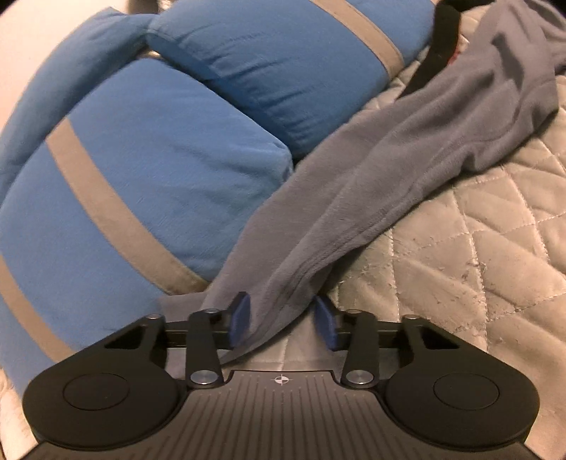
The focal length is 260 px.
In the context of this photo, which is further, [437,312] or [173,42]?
[173,42]

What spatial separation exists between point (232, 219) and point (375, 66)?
0.269m

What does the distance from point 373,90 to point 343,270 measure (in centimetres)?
26.8

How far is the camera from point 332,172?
166 millimetres

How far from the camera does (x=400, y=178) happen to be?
139 millimetres

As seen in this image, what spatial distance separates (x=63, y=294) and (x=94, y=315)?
0.049 m

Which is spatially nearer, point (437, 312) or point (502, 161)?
point (437, 312)

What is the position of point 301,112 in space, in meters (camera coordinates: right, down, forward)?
(0.024, -0.149, 0.285)

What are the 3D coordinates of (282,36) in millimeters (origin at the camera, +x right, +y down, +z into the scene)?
(1, -247, 253)

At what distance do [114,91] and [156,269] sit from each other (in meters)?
0.244

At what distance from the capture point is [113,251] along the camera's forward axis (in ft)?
0.816

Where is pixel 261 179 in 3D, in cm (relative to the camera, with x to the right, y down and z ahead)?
(-2.1, -6.4, 27.7)

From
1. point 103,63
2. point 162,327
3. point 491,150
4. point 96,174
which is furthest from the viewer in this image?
point 103,63

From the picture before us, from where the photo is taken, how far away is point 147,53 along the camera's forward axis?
0.332 metres

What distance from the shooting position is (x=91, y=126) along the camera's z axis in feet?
0.805

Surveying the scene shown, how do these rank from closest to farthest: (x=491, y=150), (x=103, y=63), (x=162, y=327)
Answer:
(x=162, y=327) → (x=491, y=150) → (x=103, y=63)

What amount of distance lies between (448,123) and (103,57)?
49.3 cm

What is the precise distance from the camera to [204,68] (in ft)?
0.890

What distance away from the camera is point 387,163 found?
0.467ft

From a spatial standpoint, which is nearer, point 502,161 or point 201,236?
point 502,161

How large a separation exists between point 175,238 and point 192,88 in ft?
0.610

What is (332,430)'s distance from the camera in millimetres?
41

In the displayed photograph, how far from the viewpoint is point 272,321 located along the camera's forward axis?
0.476 ft
